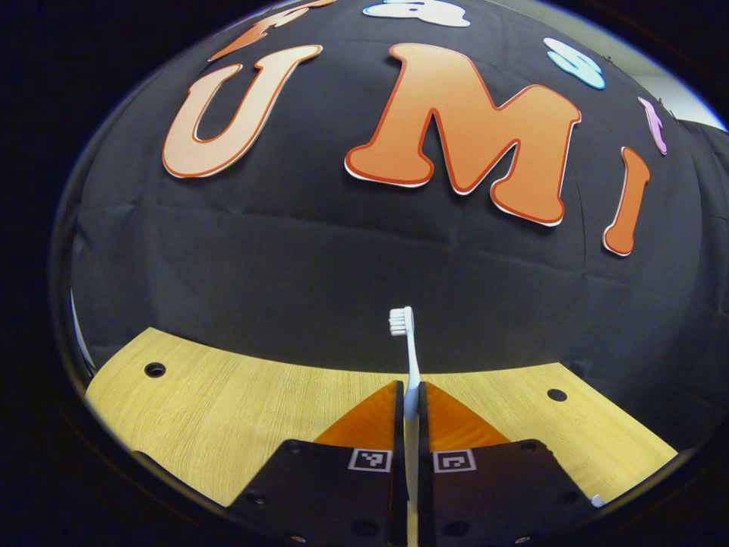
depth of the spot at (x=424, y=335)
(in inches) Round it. 17 in
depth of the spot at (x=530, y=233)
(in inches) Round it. 14 in
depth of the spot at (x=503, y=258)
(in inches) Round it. 14 in
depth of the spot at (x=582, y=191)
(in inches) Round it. 12 in
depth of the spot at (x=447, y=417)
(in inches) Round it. 4 in
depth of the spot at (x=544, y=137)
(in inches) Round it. 10 in
